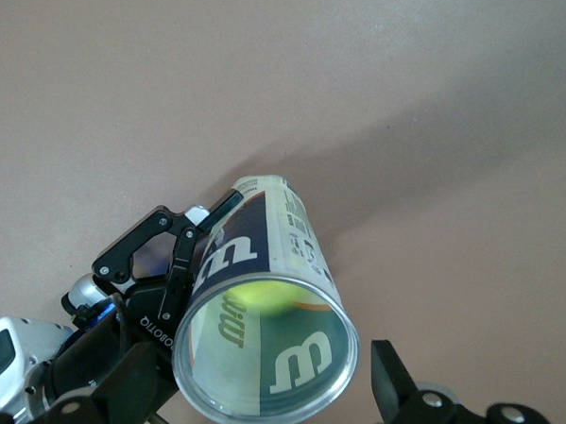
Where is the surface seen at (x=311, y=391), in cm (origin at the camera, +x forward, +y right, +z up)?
(16.7, 1.3, -8.3)

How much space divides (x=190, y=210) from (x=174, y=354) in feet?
0.305

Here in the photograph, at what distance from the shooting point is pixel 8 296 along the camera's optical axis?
37.1cm

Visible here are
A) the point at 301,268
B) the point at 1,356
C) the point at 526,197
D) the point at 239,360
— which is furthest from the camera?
the point at 526,197

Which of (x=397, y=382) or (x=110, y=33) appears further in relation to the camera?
(x=110, y=33)

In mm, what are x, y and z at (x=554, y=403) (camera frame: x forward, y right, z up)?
(391, 297, -210)

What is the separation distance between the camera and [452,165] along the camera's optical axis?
33.2 cm

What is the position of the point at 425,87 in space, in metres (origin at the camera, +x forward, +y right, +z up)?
(0.316, 0.125, 0.109)

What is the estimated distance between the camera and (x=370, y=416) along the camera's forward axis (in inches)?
15.71

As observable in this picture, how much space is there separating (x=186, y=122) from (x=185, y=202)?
0.241 feet

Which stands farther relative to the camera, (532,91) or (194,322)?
(532,91)

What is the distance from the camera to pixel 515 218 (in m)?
0.343

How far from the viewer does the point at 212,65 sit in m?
0.317

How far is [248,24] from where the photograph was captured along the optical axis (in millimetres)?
308

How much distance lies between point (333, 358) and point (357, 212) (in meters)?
0.193

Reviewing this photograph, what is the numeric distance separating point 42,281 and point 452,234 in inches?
16.08

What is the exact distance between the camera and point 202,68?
318 millimetres

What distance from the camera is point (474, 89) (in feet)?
1.035

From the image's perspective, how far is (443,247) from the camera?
35.2 centimetres

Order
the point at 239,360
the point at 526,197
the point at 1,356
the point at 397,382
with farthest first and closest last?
1. the point at 526,197
2. the point at 1,356
3. the point at 239,360
4. the point at 397,382

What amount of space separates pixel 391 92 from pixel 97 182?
28.0 cm

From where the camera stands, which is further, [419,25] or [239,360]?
[419,25]

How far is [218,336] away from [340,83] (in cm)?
23.4
